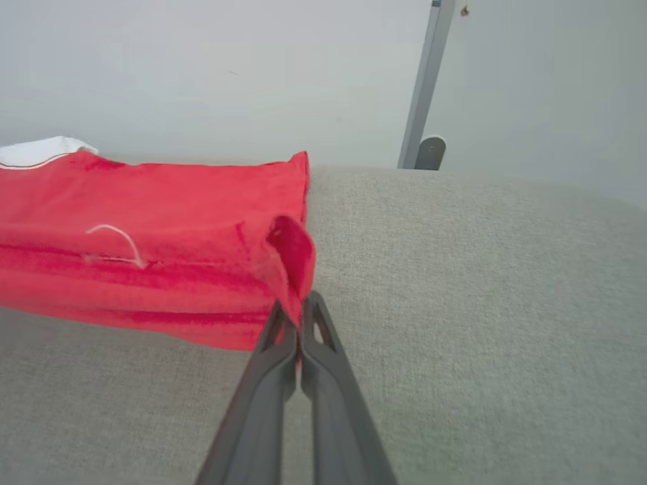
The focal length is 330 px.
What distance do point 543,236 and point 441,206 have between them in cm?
9.0

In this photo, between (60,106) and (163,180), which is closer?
(163,180)

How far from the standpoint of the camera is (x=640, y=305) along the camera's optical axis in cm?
26.9

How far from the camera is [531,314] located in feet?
0.83

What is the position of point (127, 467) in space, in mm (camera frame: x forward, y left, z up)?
(175, 110, -126)

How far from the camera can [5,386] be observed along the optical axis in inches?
7.65

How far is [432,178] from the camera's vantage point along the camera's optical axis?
359mm

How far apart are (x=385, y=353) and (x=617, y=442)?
140mm

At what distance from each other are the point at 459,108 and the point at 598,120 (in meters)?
0.22

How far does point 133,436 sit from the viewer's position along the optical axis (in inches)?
7.26

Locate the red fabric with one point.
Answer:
(133, 201)

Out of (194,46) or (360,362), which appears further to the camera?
(194,46)

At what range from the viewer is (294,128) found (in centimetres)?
52.3

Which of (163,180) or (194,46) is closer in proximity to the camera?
(163,180)

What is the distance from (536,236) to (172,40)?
493 millimetres

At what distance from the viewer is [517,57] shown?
19.58 inches

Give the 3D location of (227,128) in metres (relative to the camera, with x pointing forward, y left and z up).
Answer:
(0.532, 0.156, 0.185)

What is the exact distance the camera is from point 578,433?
0.20 metres

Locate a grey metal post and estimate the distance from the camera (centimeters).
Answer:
(423, 81), 49.3 centimeters
